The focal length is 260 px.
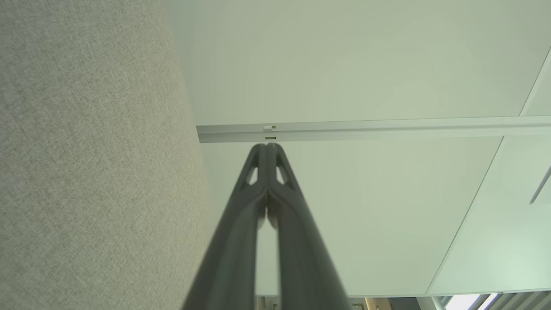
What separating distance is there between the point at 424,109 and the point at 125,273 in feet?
2.688

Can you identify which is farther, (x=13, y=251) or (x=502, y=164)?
(x=502, y=164)

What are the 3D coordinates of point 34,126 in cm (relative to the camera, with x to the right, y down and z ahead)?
(-14.5, -1.7, 14.0)

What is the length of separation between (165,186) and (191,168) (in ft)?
0.327

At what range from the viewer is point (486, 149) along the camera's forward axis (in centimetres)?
86.3

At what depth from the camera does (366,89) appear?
72.1cm

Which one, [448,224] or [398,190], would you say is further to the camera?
[448,224]

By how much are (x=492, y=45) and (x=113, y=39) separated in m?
0.853

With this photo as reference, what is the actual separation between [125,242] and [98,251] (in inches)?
1.32

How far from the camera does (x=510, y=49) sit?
0.658 m

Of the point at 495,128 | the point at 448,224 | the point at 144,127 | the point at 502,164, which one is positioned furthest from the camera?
the point at 448,224

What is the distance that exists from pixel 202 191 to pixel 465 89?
2.480ft

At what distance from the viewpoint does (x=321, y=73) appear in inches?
27.14

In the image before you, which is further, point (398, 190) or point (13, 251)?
point (398, 190)

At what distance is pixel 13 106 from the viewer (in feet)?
0.416

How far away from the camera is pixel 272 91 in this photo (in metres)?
0.719

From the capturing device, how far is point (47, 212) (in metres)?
0.151

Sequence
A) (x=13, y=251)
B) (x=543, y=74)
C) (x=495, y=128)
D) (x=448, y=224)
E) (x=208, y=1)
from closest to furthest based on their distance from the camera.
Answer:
(x=13, y=251) < (x=208, y=1) < (x=543, y=74) < (x=495, y=128) < (x=448, y=224)

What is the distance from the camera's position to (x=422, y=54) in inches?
26.15

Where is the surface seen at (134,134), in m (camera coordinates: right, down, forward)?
(-0.139, -0.020, 0.242)

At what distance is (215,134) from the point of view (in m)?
0.802

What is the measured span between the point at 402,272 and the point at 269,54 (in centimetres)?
119.8

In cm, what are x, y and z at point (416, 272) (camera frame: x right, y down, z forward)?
(66.8, 55.6, 127.5)
